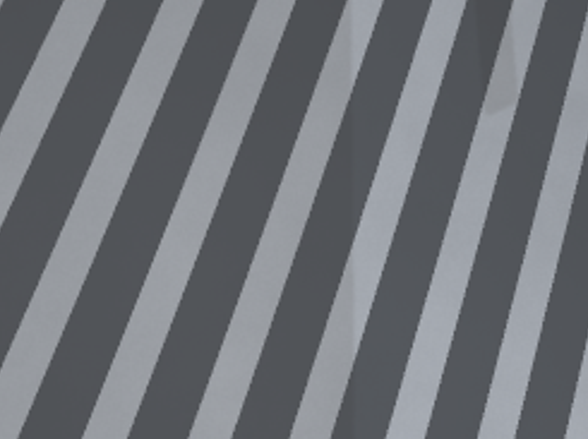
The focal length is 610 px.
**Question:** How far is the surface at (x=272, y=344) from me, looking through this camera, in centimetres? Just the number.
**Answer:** 13.1

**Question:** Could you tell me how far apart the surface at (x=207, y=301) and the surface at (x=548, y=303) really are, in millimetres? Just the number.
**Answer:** 81

